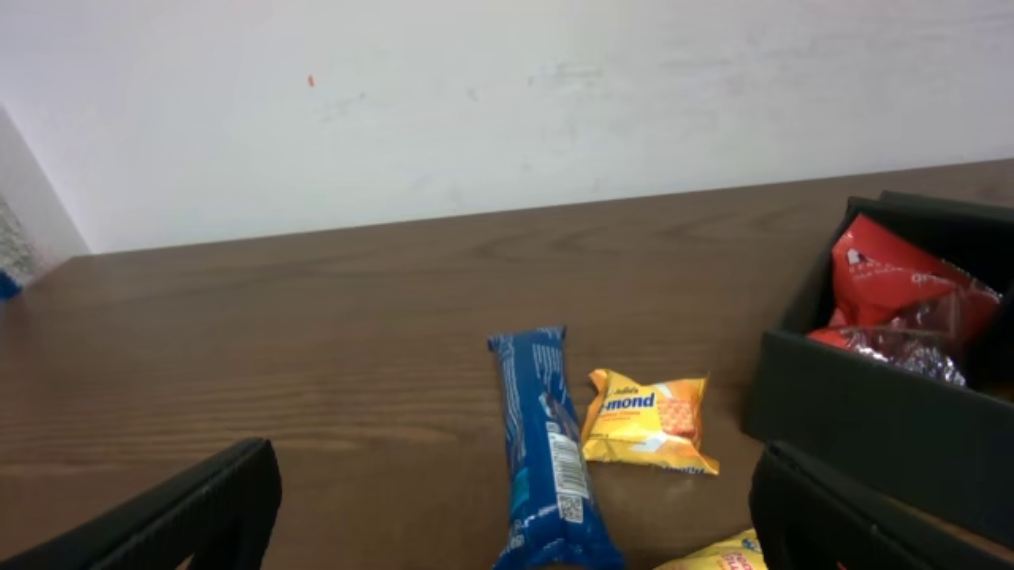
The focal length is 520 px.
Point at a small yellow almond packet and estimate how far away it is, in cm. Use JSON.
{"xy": [642, 421], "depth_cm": 27.8}
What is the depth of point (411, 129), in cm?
57.1
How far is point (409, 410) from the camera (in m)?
0.34
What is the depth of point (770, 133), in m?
0.57
